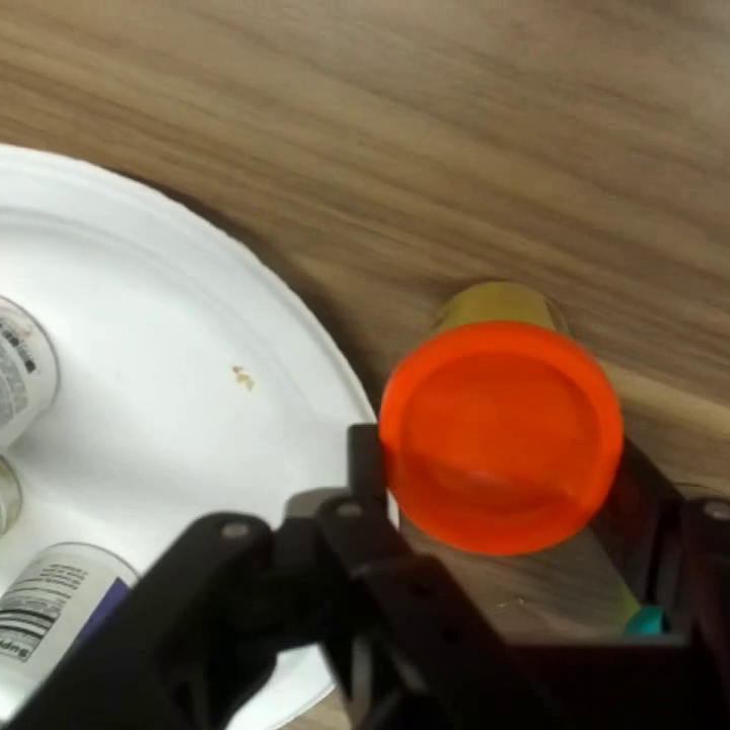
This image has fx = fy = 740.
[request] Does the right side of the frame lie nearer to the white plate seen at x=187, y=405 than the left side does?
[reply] no
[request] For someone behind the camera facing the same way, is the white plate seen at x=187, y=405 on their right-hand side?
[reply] no
